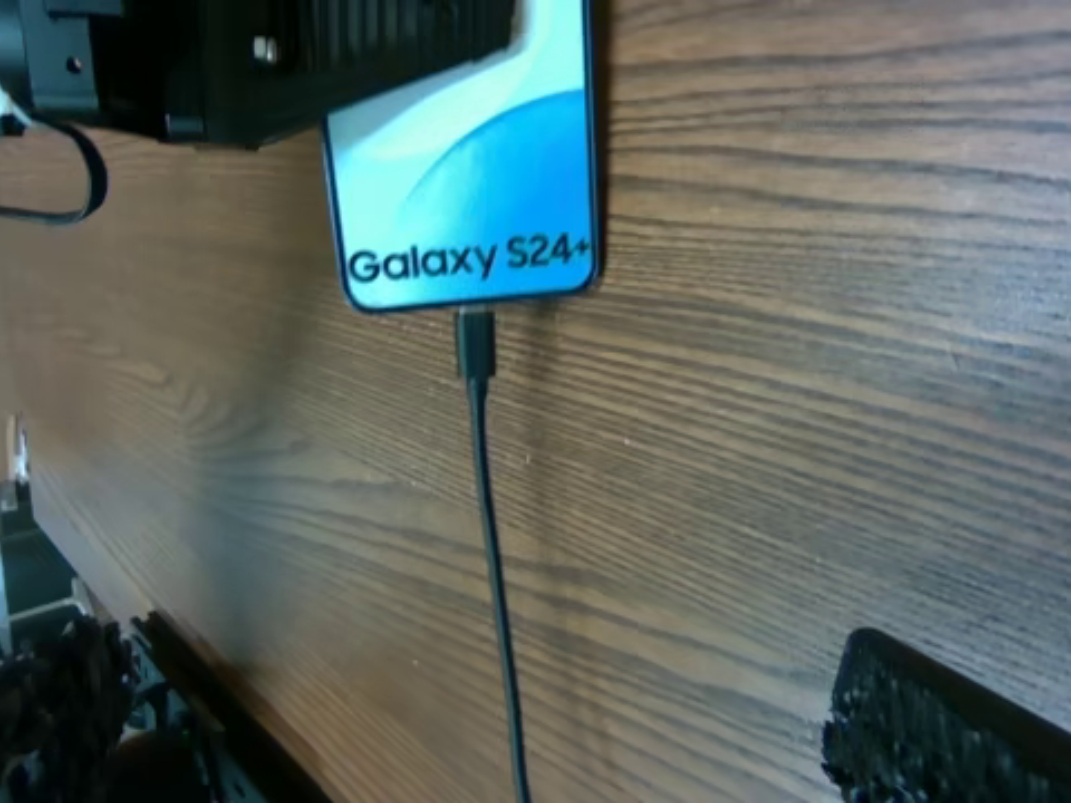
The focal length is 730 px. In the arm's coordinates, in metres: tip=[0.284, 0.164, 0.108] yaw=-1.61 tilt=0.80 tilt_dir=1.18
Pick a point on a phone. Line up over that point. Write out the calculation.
Phone: at (462, 170)
Spot straight below the gripper: (825, 480)
Gap right in the picture ≈ -0.095 m
Gap up in the picture ≈ 0.079 m
Picture right, in the arm's axes = (cos(yaw), sin(yaw)) = (cos(-1.61), sin(-1.61)) = (-0.039, -0.999)
Picture up, in the arm's axes = (-sin(yaw), cos(yaw)) = (0.999, -0.039)
Move = gap right × picture right + gap up × picture up = -0.095 × (-0.039, -0.999) + 0.079 × (0.999, -0.039) = (0.083, 0.092) m
Target = tip + move = (0.284, 0.164) + (0.083, 0.092) = (0.367, 0.256) m
Length of the move = √(0.083² + 0.092²) = 0.124 m
Lined up already (within 0.02 m)? 0.124 ≥ 0.02, so no
